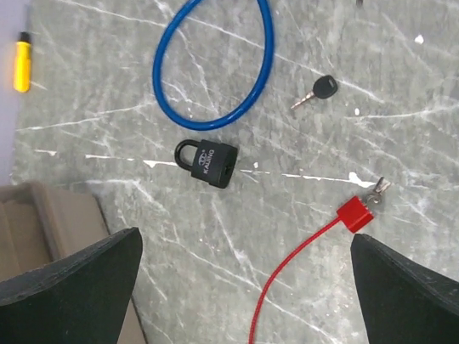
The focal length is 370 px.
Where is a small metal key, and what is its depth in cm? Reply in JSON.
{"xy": [325, 84], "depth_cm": 45.4}
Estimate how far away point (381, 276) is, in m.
0.114
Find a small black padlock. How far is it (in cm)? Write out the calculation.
Location: (210, 168)
Edges: (198, 178), (210, 141)
Apparent span = sqrt((210 - 198)**2 + (178 - 141)**2) = 39 px
Real span ~ 5.1 cm
Depth = focal length * real span / apparent span = 370 * 5.1 / 39 = 48.4 cm
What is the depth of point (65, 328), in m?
0.093
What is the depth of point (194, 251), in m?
0.511
